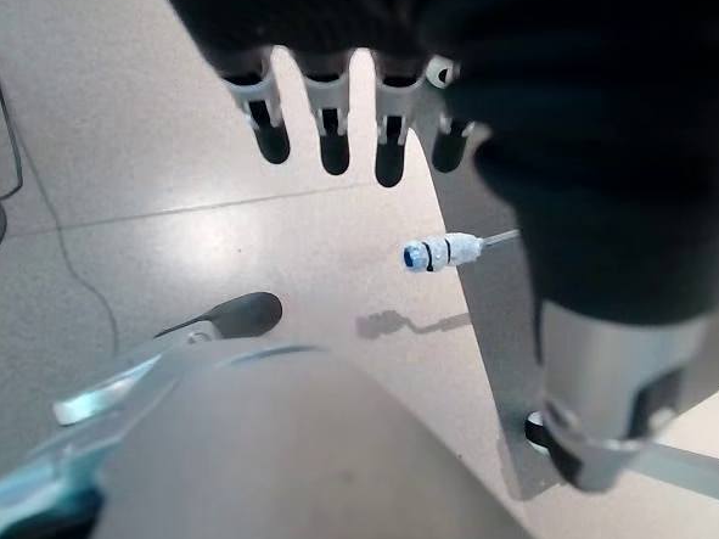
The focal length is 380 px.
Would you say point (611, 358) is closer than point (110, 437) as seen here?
Yes

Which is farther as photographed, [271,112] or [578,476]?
[271,112]

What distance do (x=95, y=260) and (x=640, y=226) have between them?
2.207 feet

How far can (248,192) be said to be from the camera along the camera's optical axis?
0.66 meters

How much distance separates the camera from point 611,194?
5.8 cm

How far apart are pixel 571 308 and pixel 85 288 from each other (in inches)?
25.82

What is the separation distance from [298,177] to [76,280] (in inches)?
14.59

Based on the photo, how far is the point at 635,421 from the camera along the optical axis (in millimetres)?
91

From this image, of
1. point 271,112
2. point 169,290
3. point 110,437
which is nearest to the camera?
point 271,112

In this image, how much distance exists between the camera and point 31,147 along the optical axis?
0.59 metres

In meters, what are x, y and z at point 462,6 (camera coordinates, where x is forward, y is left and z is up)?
(0.059, -0.016, 0.039)

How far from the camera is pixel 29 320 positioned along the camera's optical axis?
1.767ft

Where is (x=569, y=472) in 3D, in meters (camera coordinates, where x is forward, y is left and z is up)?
(0.130, -0.076, -0.073)

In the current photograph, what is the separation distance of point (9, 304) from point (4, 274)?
0.04 meters

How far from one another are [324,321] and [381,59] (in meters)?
0.54

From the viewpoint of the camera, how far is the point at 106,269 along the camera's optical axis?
22.75 inches

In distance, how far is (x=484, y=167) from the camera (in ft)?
0.24

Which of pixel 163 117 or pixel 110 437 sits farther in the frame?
pixel 163 117

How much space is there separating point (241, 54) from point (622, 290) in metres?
0.10

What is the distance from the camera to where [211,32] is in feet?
0.30

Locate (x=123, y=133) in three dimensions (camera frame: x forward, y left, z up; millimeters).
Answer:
(628, 366, 211)

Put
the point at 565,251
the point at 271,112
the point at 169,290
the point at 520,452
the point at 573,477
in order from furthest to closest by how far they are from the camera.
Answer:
the point at 520,452 → the point at 169,290 → the point at 271,112 → the point at 573,477 → the point at 565,251

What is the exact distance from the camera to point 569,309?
7.6cm
